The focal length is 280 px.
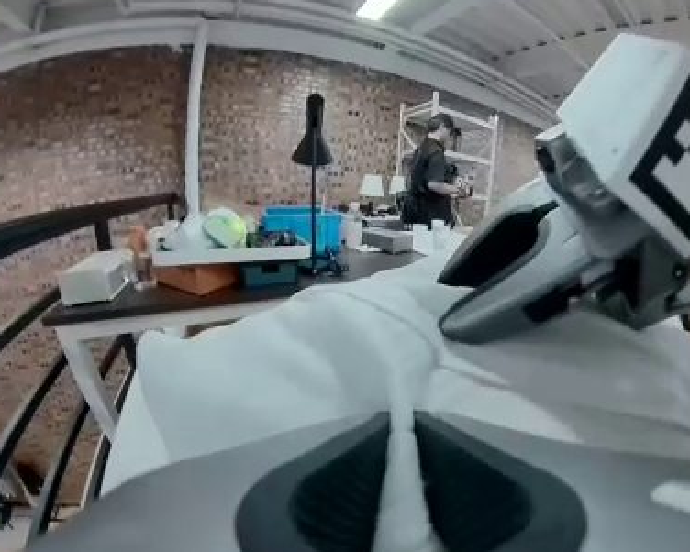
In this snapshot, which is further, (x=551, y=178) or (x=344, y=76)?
(x=344, y=76)

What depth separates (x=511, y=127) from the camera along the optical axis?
3502 mm

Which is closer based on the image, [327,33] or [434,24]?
[434,24]

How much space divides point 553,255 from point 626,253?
1.47 inches

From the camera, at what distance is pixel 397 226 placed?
7.760 feet

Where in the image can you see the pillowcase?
(404, 519)

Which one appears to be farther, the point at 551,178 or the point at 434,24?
the point at 434,24

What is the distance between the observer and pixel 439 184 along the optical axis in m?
1.852

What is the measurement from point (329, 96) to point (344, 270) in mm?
2583

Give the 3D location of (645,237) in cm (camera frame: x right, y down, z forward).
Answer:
(13.2, -1.8, 8.1)

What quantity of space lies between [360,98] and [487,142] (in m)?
1.831

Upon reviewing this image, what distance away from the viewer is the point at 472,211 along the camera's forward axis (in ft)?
11.910

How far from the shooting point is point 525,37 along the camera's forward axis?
7.192 ft

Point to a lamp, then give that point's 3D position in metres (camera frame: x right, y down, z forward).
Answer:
[314, 149], at (-0.098, -0.380, 0.804)

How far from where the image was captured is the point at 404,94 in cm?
287.5

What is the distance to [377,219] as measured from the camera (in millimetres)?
2287

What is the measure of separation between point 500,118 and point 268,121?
10.611ft

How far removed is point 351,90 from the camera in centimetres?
267.6

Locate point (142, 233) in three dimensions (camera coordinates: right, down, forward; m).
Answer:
(-0.671, -0.138, 0.837)
